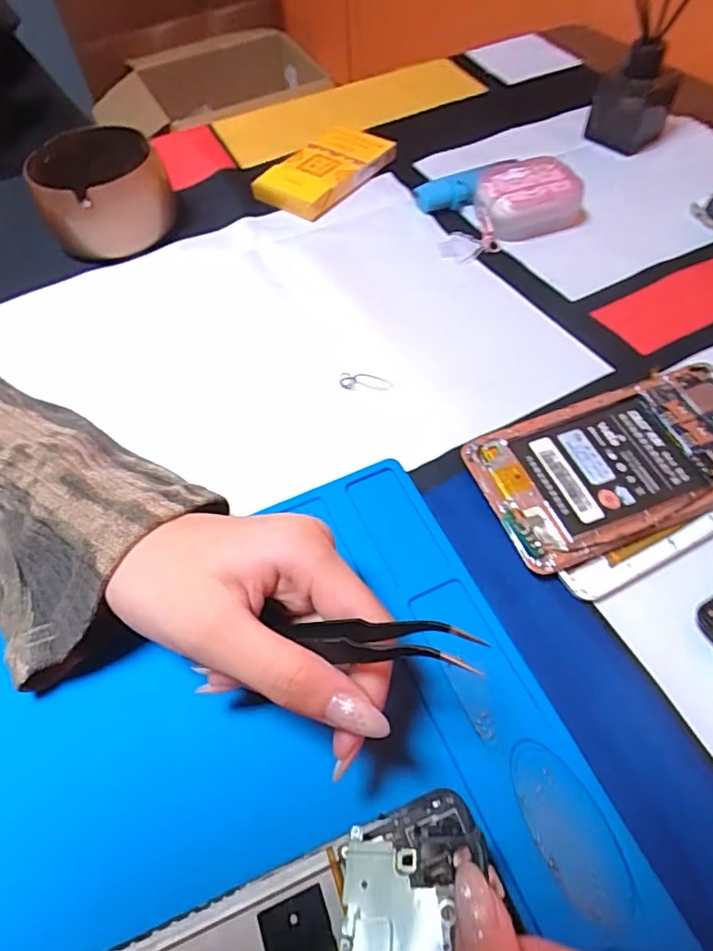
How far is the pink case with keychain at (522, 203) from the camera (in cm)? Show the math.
Endpoints: (474, 211), (584, 185)
Actual span ≈ 7.5 cm
Span in the image = √((584 - 474)² + (211 - 185)²) = 113 px
Focal length ≈ 560 px
Distance = focal length × actual span / span in the image = 560 × 7.5 / 113 = 37.2 cm
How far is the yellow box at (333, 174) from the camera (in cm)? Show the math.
Endpoints: (274, 207), (380, 137)
Actual span ≈ 9.7 cm
Span in the image = √((380 - 274)² + (207 - 137)²) = 127 px
Distance = focal length × actual span / span in the image = 560 × 9.7 / 127 = 42.8 cm
